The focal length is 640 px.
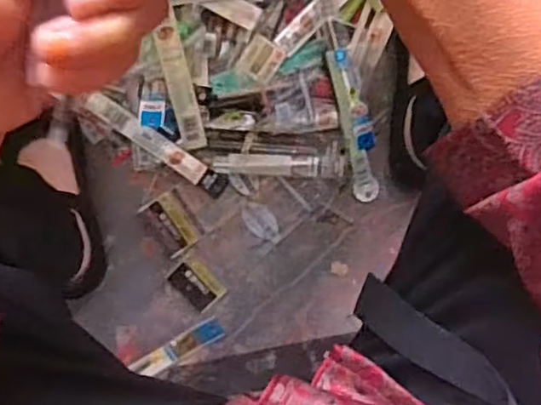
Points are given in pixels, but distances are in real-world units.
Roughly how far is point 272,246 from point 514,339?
0.425 m

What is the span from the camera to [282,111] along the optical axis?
0.695 metres

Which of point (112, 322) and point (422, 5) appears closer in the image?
point (422, 5)

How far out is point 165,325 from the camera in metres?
0.732

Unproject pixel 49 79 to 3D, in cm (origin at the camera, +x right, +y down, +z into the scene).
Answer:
(-6.9, -3.8, 20.0)

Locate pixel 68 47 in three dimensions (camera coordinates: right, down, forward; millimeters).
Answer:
(-61, -47, 193)

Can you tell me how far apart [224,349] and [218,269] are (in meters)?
0.094

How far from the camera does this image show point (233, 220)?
722mm

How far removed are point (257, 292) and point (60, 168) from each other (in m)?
0.255

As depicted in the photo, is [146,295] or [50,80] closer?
[50,80]

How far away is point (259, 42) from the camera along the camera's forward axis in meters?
0.701

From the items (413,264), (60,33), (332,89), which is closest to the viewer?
(60,33)

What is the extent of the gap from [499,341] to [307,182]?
412mm

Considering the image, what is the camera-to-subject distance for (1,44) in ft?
0.657

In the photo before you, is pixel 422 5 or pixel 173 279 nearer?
pixel 422 5

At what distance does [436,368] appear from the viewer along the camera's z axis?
0.339 m

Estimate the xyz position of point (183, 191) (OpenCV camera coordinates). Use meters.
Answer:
(-0.097, -0.012, 0.717)

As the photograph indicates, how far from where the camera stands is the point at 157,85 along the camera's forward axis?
67.5cm

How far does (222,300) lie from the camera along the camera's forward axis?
733 millimetres

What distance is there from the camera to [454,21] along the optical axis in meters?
0.206

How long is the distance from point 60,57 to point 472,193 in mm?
164

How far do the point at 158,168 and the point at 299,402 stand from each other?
45.2cm

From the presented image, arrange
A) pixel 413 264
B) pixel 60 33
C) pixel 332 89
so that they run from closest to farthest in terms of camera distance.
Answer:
1. pixel 60 33
2. pixel 413 264
3. pixel 332 89
